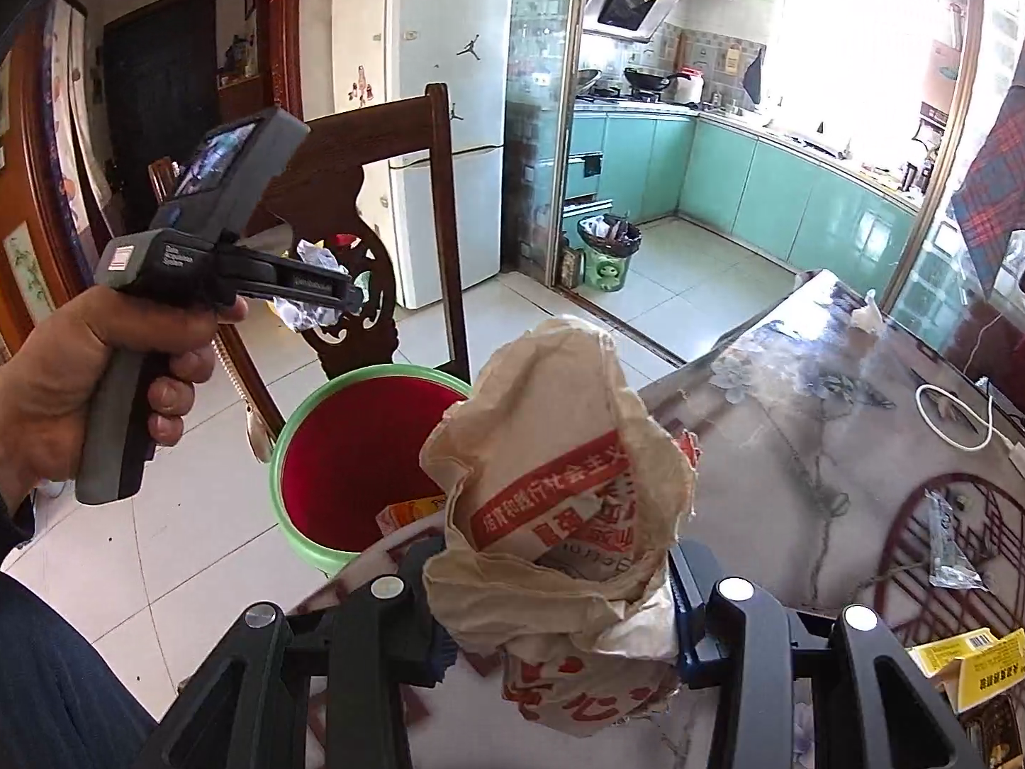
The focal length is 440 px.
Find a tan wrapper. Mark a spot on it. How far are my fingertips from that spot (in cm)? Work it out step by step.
Where the fingertips would meet: pixel (563, 520), depth ~ 12.9 cm
Tan wrapper: pixel (558, 489), depth ~ 8.2 cm
Forward = object depth - fingertip depth = 8.2 - 12.9 = -4.7 cm
Right of the fingertips ~ -0.1 cm
Down from the fingertips ~ -1.9 cm
Distance = sqrt(forward**2 + right**2 + down**2) = sqrt((-4.7)**2 + (-0.1)**2 + (-1.9)**2) = 5.1 cm
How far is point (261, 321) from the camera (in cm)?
159.9
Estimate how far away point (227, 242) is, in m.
0.143
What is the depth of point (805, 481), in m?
0.301
